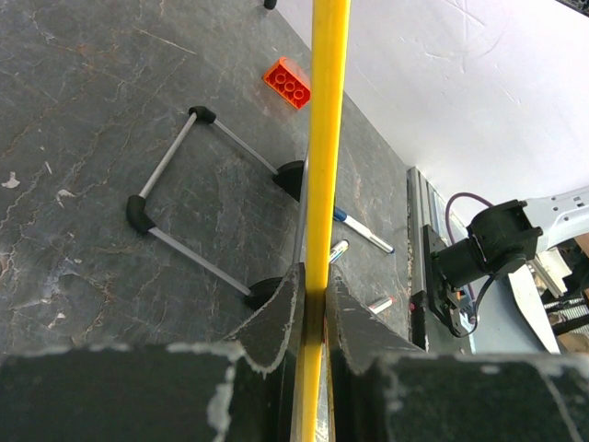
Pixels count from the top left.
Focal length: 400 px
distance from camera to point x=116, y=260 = 0.234m
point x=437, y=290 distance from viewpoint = 0.531m
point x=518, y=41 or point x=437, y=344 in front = point x=437, y=344
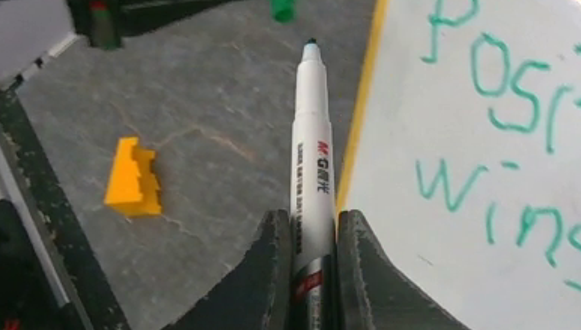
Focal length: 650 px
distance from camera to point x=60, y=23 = 0.806m
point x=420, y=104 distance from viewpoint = 0.346m
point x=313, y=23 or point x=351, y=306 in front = point x=351, y=306
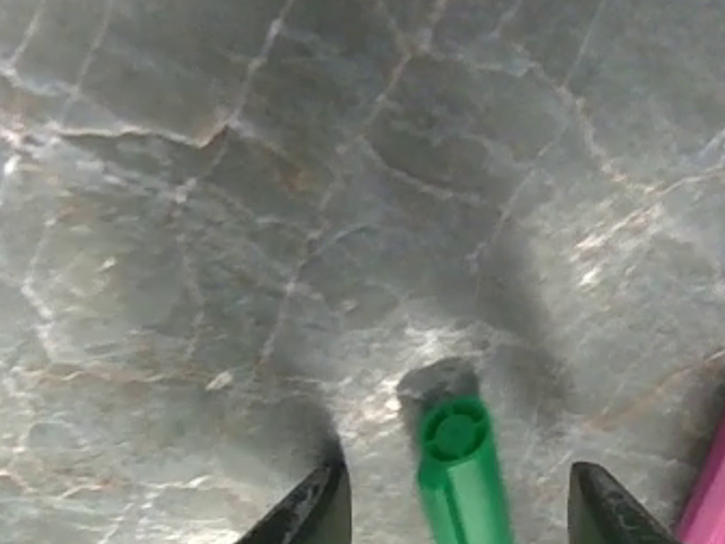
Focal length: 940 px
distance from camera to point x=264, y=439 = 0.141m
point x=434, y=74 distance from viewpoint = 0.112m
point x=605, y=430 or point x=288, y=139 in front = point x=288, y=139
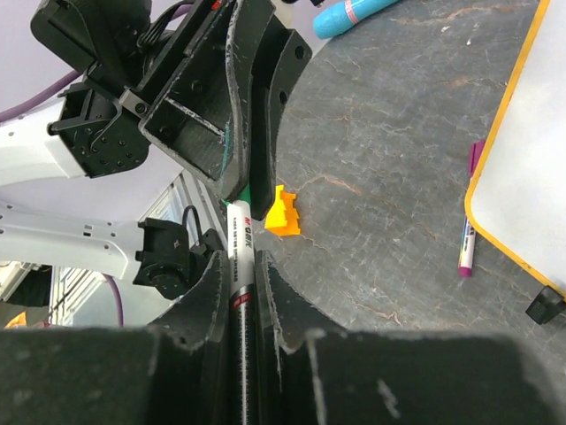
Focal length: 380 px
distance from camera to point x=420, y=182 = 0.435m
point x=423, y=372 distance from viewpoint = 0.033m
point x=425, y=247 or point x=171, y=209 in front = point x=425, y=247
